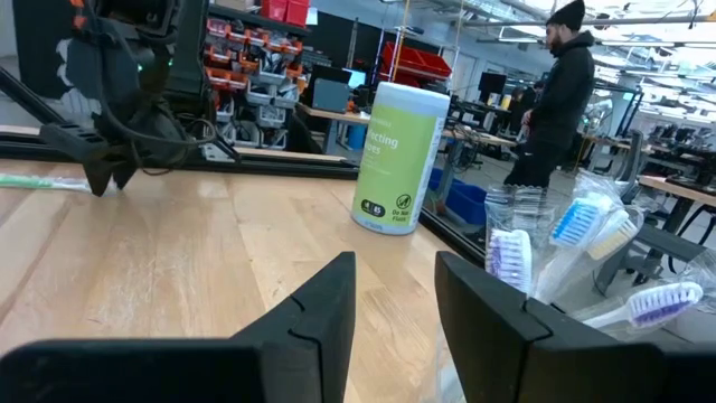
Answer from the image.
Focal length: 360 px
jaw tip to the toothbrush at (655,306) distance:
5.5 in
